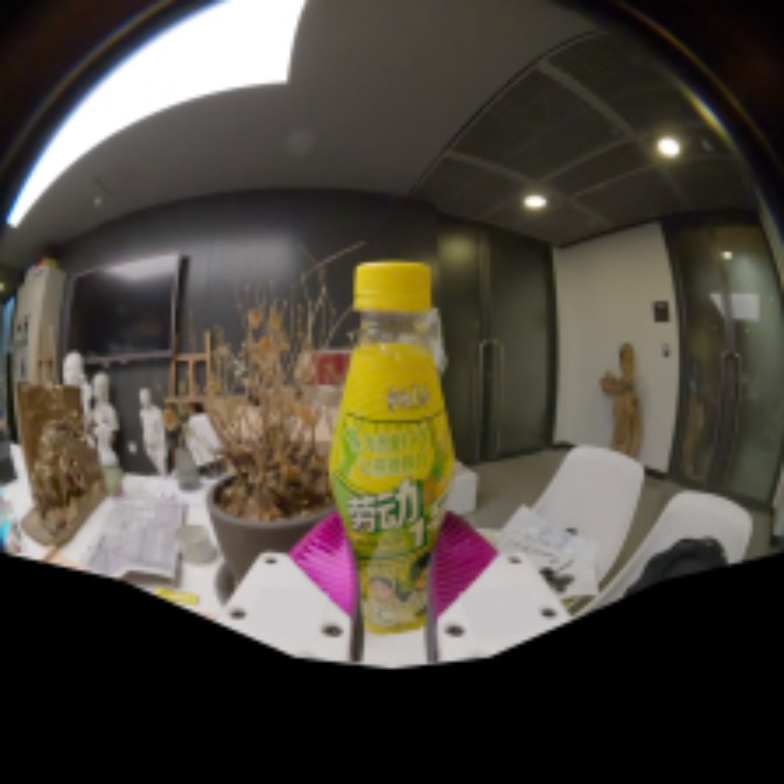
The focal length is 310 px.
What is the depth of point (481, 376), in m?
3.119
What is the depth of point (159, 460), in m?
1.871
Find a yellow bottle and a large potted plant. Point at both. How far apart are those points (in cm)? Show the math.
Yellow bottle: pixel (393, 456), depth ≈ 9.6 cm
Large potted plant: pixel (271, 418), depth ≈ 42.3 cm
Difference across the image ≈ 17.9 cm
Depth difference = 42.3 − 9.6 = 32.7 cm
Straight-line distance = √(difference across the image² + depth difference²) = √(17.9² + 32.7²) = 37.3 cm
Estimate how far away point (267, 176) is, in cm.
191.6
